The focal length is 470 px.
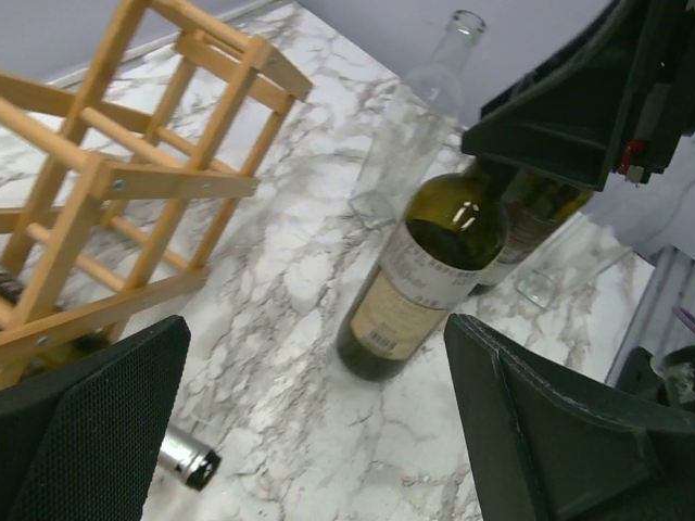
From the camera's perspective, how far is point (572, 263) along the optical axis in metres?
0.609

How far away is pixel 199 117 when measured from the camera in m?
0.600

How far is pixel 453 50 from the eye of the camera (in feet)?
1.283

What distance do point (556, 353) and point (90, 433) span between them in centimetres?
55.6

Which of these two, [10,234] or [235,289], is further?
[235,289]

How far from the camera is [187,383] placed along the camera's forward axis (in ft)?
1.396

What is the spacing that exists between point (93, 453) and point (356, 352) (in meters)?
0.323

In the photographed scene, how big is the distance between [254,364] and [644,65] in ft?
1.241

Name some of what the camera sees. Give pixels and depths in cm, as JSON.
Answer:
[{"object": "held bottle", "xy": [424, 277], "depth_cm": 32.3}]

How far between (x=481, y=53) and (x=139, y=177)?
1.971 ft

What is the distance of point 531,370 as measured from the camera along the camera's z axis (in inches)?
3.80

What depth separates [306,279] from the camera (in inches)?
20.35

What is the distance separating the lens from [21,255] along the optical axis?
0.375 m

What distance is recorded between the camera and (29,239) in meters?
0.374

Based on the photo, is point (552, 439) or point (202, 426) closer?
point (552, 439)

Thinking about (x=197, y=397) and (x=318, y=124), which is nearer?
(x=197, y=397)

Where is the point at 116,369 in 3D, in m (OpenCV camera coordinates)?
(-0.050, 0.024, 0.100)

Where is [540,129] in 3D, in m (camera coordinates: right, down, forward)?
(0.101, -0.069, 0.249)
